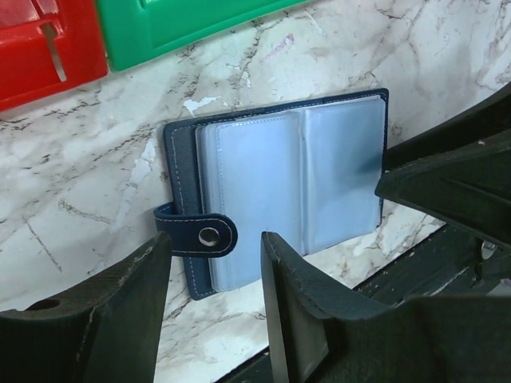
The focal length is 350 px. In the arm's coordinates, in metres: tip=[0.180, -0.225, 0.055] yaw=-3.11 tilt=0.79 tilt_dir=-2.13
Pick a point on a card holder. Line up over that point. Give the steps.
Card holder: pixel (206, 234)
Where the gripper would land: (202, 229)
Offset right in the image ≈ 0.002 m
Offset up in the image ≈ -0.003 m
Image right, in the arm's axes = (cos(yaw), sin(yaw)) = (cos(-3.11), sin(-3.11)) = (-1.000, -0.032)
Image up, in the arm's axes = (-sin(yaw), cos(yaw)) = (0.032, -1.000)
Move = offset right · image right + offset up · image up = 0.002 · (-1.000, -0.032) + (-0.003) · (0.032, -1.000) = (-0.002, 0.003) m
Target = tip + move = (0.180, -0.225) + (-0.002, 0.003) = (0.178, -0.222) m
Distance to move = √((-0.002)² + 0.003²) = 0.004 m
Lined up before moving (within 0.02 m)? 0.004 < 0.02, so yes
